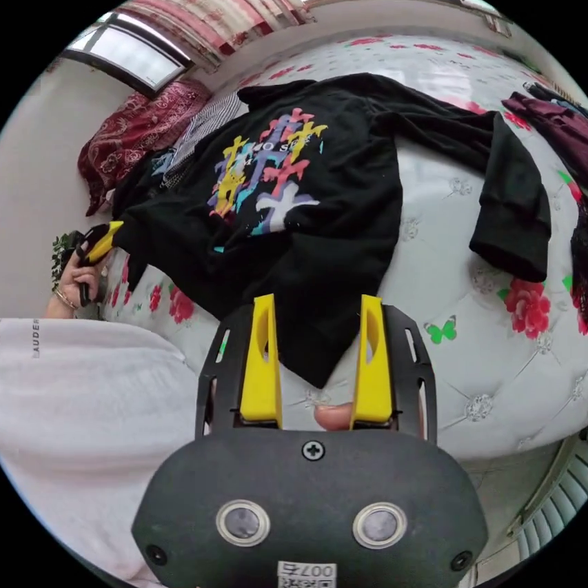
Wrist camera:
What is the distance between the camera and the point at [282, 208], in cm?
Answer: Looks like 28.0 centimetres.
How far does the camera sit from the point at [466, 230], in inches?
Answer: It's about 7.0 inches away.
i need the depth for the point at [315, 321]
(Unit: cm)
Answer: It's roughly 23.0 centimetres from the lens.
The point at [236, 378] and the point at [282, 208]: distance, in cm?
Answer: About 26.6 centimetres.
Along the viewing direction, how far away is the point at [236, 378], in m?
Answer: Around 0.071 metres.
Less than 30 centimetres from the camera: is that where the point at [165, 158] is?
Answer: no
